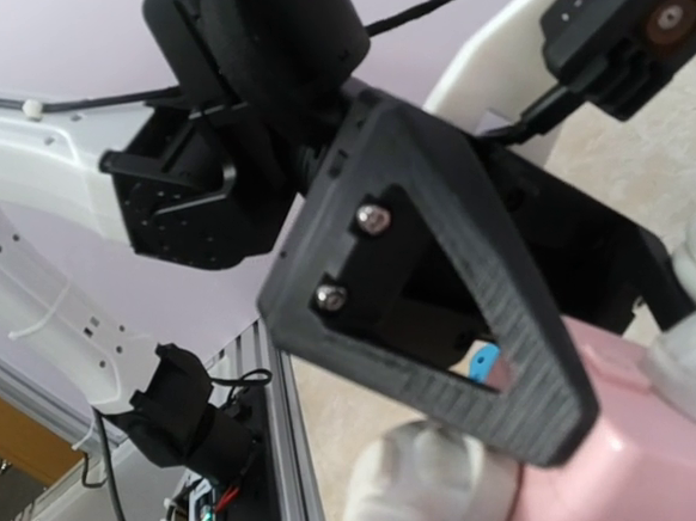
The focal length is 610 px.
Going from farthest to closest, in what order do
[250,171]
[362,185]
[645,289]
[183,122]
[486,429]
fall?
[183,122] → [250,171] → [645,289] → [362,185] → [486,429]

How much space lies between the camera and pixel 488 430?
0.344 feet

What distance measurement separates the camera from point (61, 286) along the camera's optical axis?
0.426 meters

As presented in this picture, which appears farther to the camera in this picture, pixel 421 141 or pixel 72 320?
pixel 72 320

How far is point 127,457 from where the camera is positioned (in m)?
0.752

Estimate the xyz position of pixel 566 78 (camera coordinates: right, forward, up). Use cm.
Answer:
(5.8, 15.2, 4.8)

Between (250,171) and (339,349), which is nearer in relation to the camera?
(339,349)

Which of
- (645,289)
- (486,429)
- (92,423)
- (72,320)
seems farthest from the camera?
(92,423)

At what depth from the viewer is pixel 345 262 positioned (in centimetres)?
13.5

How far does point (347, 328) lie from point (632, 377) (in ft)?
0.209

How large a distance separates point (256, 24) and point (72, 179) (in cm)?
13.5

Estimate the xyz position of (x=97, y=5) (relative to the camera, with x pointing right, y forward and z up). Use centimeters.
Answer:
(-24.8, 55.0, 25.2)

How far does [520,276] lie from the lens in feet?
0.353

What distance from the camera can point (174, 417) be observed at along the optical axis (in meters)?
0.485

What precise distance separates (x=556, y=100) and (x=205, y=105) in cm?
13.2

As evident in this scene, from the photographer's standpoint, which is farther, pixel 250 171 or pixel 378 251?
pixel 250 171

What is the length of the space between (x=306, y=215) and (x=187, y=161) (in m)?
0.133

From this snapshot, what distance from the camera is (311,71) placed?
0.201 meters

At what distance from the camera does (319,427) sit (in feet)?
1.769

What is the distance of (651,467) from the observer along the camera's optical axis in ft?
0.289

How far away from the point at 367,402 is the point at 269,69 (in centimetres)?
37.5

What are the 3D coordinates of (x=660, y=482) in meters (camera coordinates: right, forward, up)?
(0.050, 0.089, -0.036)

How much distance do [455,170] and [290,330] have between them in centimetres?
5.3
